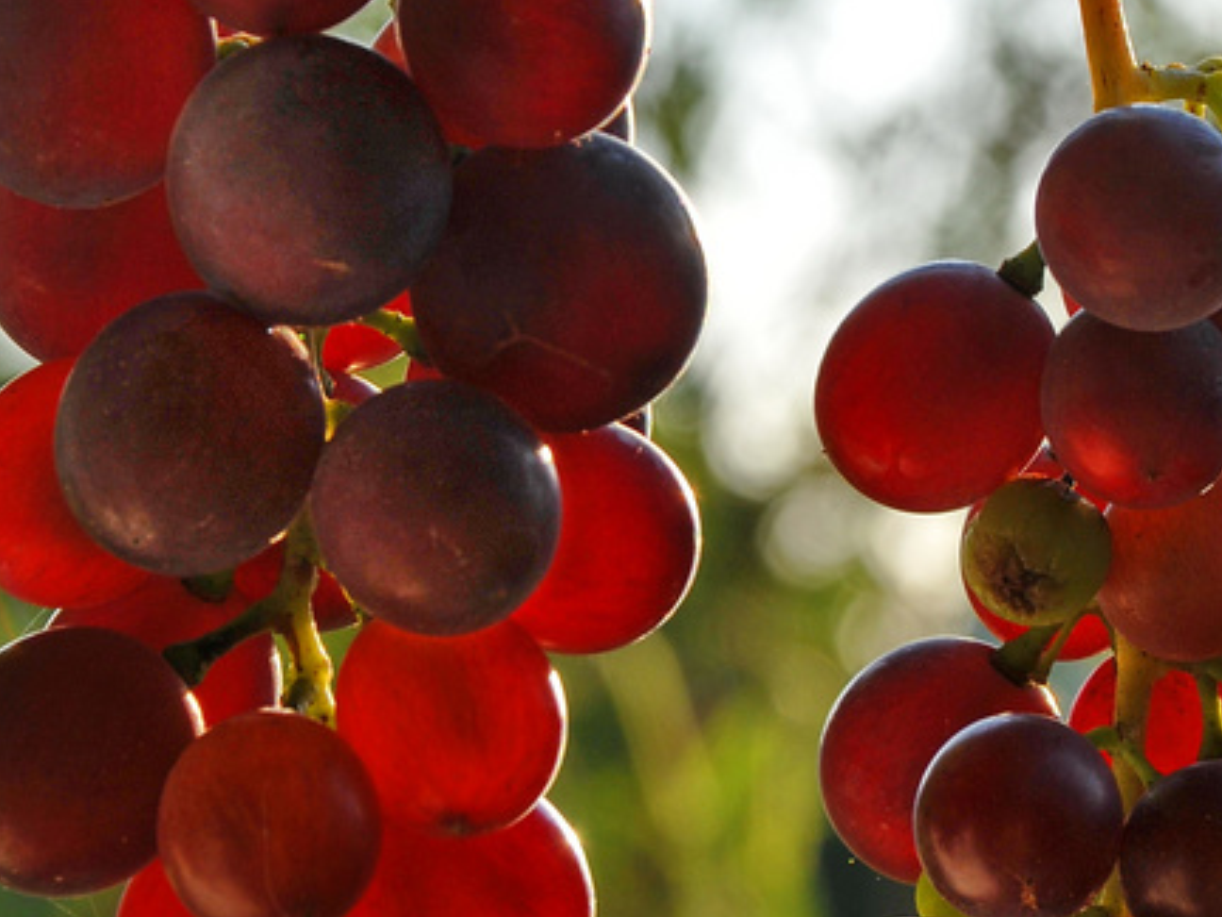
How distant is the spot at x=352, y=239 from the dark purple grape at x=564, y=284? I need it in inches. 0.6 inches
How far from the camera would you say the spot at x=1220, y=887 is? I need it in inches. 9.6 inches
What is the direct line distance between the spot at x=1220, y=887 and the spot at x=125, y=711? I need it in inches. 2.6 inches
I want to know how far the dark purple grape at x=564, y=284 is from the camera. I need it in inches. 9.5 inches
what depth is the spot at x=541, y=915 at
I need it in inches. 10.1 inches
The spot at x=352, y=239 — depth? I need it in inches. 9.2 inches
What's the depth to the spot at x=125, y=711? I need it in inches. 9.8 inches
